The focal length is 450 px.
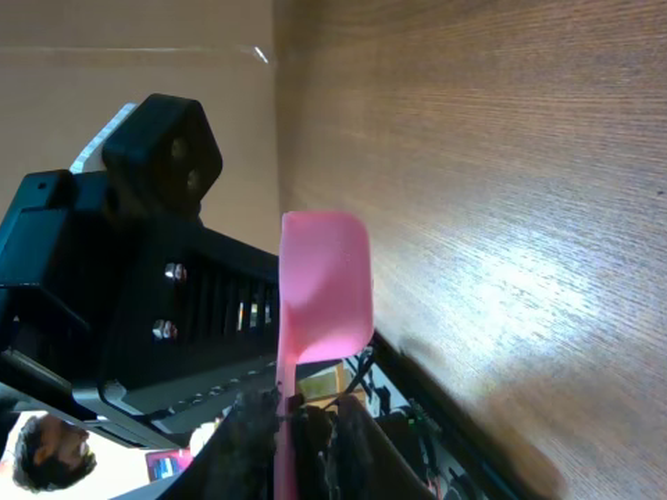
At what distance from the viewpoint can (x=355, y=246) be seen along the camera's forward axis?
117 millimetres

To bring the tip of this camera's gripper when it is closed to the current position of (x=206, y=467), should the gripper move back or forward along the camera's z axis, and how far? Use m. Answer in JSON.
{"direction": "back", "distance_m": 0.033}

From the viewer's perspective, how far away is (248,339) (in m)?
0.14

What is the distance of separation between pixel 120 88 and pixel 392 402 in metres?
0.63

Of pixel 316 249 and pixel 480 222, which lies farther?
pixel 480 222

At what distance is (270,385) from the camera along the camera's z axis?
14.9 centimetres

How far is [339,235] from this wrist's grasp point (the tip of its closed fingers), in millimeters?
46

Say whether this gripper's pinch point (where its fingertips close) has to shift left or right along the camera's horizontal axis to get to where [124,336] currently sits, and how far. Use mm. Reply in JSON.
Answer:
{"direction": "left", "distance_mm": 56}

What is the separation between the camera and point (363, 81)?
479 mm

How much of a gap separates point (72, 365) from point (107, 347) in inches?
0.49

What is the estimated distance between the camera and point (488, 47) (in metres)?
0.30

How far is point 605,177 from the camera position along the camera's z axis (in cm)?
24.0

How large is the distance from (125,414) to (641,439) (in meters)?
0.25

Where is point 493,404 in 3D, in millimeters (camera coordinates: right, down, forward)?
(121, 117, 348)

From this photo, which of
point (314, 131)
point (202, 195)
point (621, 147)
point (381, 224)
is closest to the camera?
point (202, 195)

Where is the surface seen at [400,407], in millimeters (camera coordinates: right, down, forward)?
(62, 147, 425)

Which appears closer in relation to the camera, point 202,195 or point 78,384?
point 78,384

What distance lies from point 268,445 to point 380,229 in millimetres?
422

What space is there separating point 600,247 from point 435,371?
21.2 centimetres

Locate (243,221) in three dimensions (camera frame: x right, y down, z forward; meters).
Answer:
(-0.177, -0.056, 0.878)

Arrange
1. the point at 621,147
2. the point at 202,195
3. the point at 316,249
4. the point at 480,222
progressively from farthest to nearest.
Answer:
the point at 480,222
the point at 621,147
the point at 202,195
the point at 316,249

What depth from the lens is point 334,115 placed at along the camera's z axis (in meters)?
0.56

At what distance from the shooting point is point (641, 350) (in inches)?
9.21

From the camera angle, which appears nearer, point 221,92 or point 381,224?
point 381,224

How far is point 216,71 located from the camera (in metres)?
0.76

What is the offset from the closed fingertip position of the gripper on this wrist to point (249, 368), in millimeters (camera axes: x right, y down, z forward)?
(-19, 2, 42)

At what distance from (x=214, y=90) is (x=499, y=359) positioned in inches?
25.39
